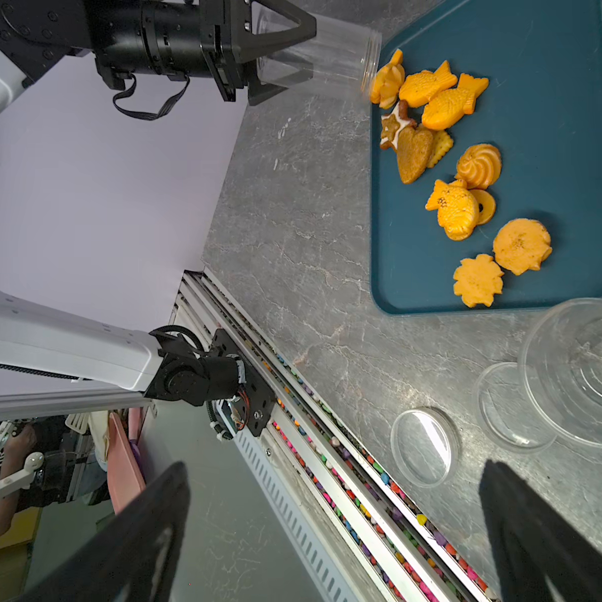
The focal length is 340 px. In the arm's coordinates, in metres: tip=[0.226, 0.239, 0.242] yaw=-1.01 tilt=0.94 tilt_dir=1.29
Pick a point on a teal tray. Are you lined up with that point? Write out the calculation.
Teal tray: pixel (553, 78)
Where the gripper would land if lowered straight down: (538, 407)
Gap right in the image ≈ 0.036 m
Gap up in the image ≈ 0.250 m
Image right, in the arm's axes = (cos(yaw), sin(yaw)) = (cos(-1.01), sin(-1.01)) = (0.532, -0.847)
Image up, in the arm's axes = (-sin(yaw), cos(yaw)) = (0.847, 0.532)
Move = gap right × image right + gap up × image up = 0.036 × (0.532, -0.847) + 0.250 × (0.847, 0.532) = (0.231, 0.103) m
New position = tip + move = (0.226, 0.239) + (0.231, 0.103) = (0.457, 0.342) m
Distance to move = √(0.231² + 0.103²) = 0.253 m
Lined up (within 0.02 m)? 0.253 ≥ 0.02, so no
